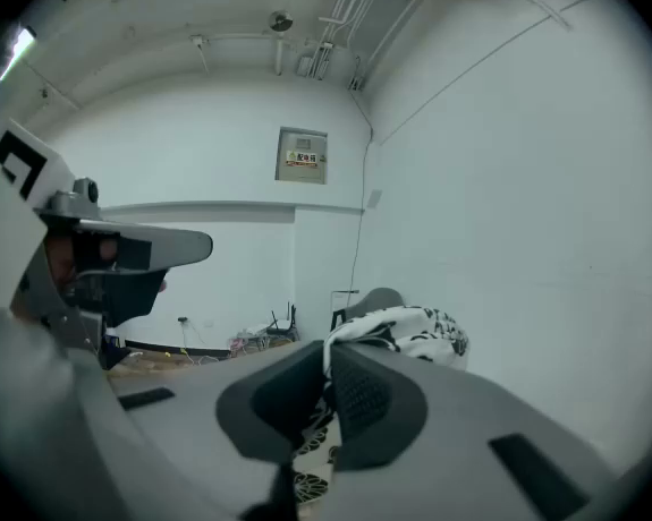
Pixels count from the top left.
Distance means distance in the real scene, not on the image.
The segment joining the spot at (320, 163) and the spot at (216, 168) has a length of 0.90 m.
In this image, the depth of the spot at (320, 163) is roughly 1.43 m.
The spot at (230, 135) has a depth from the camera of 1.16 m.
